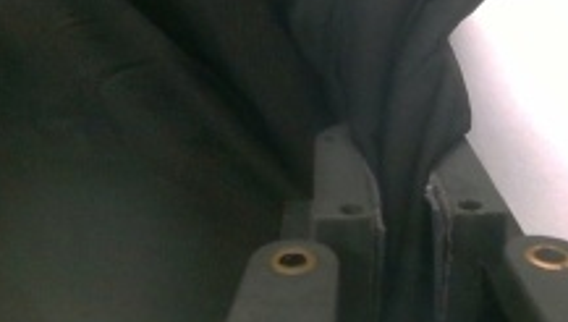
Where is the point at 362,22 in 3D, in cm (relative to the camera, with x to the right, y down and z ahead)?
(1.6, -2.7, 11.0)

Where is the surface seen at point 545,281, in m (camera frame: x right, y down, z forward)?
(0.030, 0.014, 0.064)

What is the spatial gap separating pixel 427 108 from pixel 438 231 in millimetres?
26

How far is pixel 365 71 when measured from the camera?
0.106m

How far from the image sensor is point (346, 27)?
4.60 inches

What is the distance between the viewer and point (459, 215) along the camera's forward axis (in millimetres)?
76

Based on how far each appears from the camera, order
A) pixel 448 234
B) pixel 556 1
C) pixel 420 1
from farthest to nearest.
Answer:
pixel 556 1
pixel 420 1
pixel 448 234

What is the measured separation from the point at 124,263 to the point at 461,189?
0.094 metres

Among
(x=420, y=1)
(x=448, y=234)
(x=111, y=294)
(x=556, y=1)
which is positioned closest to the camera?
(x=448, y=234)

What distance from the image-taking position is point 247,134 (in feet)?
0.502

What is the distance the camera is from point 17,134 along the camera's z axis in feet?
0.550

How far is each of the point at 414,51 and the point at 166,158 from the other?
77mm

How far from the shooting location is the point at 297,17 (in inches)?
5.96

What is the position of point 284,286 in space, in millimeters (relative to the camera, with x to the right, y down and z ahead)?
(0, 15, 68)

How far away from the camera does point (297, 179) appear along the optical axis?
0.464 ft

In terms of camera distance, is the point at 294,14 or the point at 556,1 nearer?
the point at 294,14

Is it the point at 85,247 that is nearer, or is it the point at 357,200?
the point at 357,200

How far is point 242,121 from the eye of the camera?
154 millimetres

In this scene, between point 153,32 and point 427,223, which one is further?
point 153,32

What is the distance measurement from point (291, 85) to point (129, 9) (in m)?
0.060

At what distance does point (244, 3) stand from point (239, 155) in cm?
4.3

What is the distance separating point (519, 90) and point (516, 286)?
0.168 meters

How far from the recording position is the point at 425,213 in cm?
8.9
